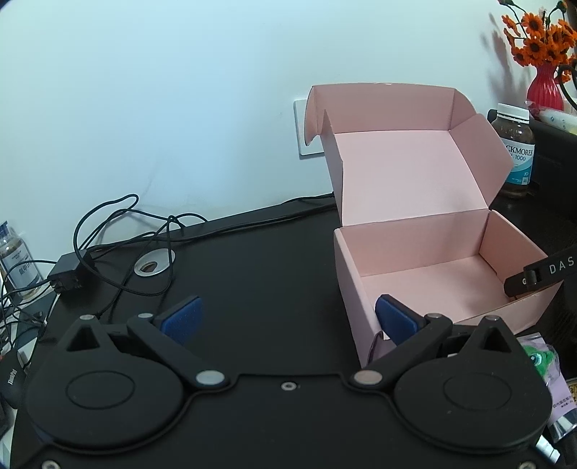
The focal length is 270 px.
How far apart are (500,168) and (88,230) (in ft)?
1.927

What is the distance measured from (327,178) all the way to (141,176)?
12.14 inches

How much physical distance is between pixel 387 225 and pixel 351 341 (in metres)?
0.100

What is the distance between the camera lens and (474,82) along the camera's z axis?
0.441 meters

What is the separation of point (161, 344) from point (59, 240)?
473 mm

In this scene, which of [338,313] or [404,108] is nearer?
[338,313]

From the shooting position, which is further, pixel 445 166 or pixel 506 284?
pixel 445 166

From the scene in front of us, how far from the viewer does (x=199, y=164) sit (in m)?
0.388

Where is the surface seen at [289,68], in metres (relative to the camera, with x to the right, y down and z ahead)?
(0.001, -0.257, 0.358)

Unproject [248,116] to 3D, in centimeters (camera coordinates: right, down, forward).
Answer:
(-6.0, -17.9, 37.7)

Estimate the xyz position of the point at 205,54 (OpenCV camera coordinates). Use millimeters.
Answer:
(-121, -264, 316)

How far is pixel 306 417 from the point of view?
4.7cm

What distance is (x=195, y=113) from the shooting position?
353 millimetres

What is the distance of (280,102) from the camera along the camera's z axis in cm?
37.9

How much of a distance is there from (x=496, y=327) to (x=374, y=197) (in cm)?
16.9

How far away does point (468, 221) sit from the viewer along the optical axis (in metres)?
0.226

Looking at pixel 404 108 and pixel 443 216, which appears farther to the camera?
pixel 404 108

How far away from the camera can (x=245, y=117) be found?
376mm

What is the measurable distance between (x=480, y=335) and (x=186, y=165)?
0.408m

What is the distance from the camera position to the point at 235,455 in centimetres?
3.6

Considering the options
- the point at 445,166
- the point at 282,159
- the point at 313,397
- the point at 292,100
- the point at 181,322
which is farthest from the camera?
the point at 282,159

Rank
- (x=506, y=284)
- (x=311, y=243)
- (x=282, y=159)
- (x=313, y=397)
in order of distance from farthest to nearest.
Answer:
(x=282, y=159)
(x=311, y=243)
(x=506, y=284)
(x=313, y=397)

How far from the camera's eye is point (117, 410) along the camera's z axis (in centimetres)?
4.0
